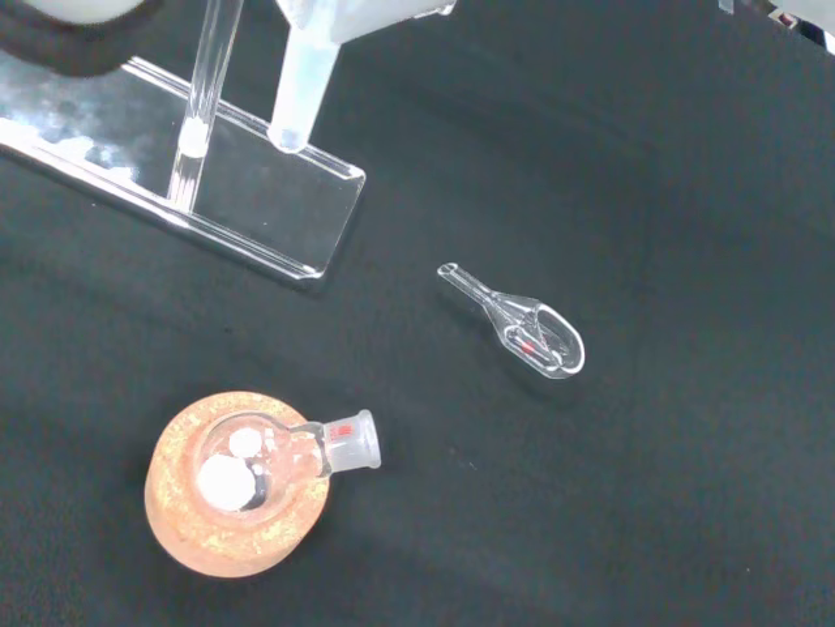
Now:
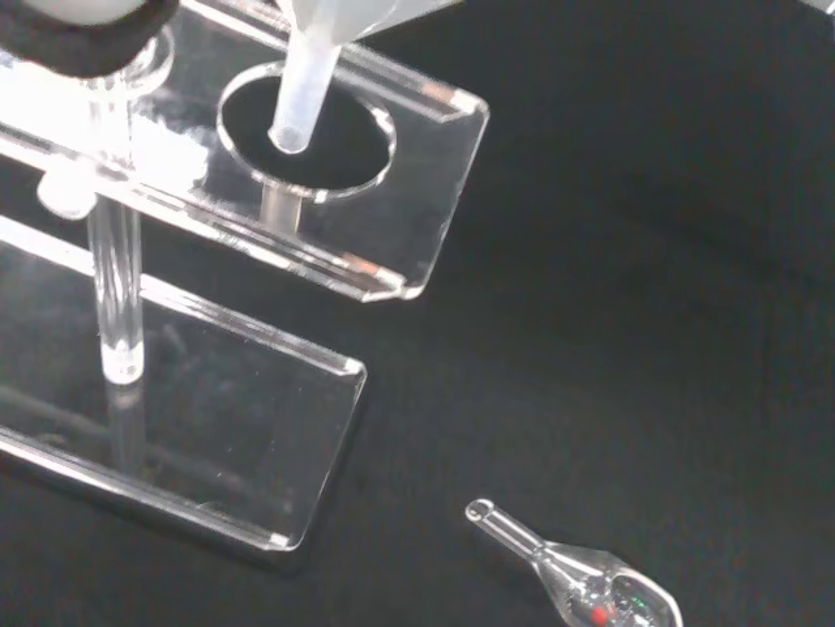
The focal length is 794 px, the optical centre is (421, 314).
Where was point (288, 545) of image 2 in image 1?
[315, 272]
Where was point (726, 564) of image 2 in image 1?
[616, 329]
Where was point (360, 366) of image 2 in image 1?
[361, 172]
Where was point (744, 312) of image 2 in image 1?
[637, 178]
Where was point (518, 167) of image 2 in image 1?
[473, 59]
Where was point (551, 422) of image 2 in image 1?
[496, 228]
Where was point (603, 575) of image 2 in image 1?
[531, 311]
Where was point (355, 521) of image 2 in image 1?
[359, 268]
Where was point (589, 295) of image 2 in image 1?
[525, 152]
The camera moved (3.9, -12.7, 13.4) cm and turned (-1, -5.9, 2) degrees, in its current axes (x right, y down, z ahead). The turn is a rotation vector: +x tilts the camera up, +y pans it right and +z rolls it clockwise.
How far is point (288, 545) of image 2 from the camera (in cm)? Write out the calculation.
Same point in image 1: (315, 272)
Lens distortion: small
With the camera's turn undone = (315, 272) rotated by (1, 5.9, -2) degrees = (396, 261)
Shift in y = 261 - 545 = -284 px
Pixels from centre = 261 - 314 = -53 px
Depth = (focal length * move down - pixels from centre * move ahead) / shift = (794 * (-12.7) - (-53) * 13.4) / (-284) = (-10083.8 - (-710.2)) / (-284) = -9373.6 / (-284) = 33.0 cm
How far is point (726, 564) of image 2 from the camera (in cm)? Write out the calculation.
Same point in image 1: (616, 329)
Lens distortion: small
With the camera's turn undone = (616, 329) rotated by (1, 5.9, -2) degrees = (705, 307)
Shift in y = 307 - 564 = -257 px
Pixels from centre = 307 - 314 = -7 px
Depth = (focal length * move down - pixels from centre * move ahead) / shift = (794 * (-12.7) - (-7) * 13.4) / (-257) = (-10083.8 - (-93.8)) / (-257) = -9990 / (-257) = 38.9 cm
